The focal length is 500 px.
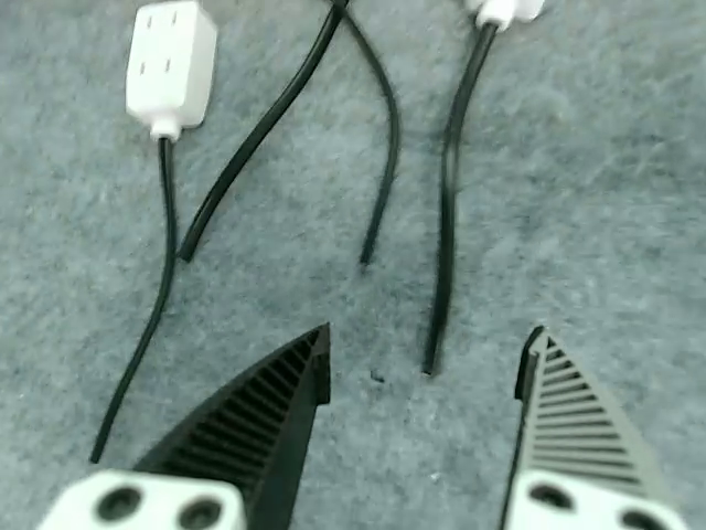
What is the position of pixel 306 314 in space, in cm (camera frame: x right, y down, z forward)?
(-1.3, 1.9, 17.6)

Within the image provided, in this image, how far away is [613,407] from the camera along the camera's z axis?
9.4 cm

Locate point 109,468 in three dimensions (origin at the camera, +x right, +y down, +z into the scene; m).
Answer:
(-0.081, 0.072, 0.174)

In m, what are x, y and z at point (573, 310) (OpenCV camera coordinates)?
(0.071, 0.016, 0.157)

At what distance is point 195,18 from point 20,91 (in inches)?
3.88

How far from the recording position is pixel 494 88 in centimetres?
18.8

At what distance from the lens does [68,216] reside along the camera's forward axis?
0.208 meters

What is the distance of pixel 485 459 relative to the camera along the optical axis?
0.151 meters

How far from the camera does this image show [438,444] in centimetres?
15.4

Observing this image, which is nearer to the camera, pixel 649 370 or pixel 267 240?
pixel 649 370

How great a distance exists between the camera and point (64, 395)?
18.5cm

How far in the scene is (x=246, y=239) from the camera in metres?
0.187

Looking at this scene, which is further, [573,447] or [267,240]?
[267,240]

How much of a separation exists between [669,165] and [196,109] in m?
0.174

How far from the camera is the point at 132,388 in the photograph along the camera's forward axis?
0.180 m

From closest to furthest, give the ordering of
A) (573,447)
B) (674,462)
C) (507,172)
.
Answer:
(573,447), (674,462), (507,172)

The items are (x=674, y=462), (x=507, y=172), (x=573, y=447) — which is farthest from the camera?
(x=507, y=172)

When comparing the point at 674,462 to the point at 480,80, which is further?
the point at 480,80

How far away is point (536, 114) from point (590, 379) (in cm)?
11.1

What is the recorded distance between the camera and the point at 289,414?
0.101m

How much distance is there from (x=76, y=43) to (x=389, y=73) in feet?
0.495

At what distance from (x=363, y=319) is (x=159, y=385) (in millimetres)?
76
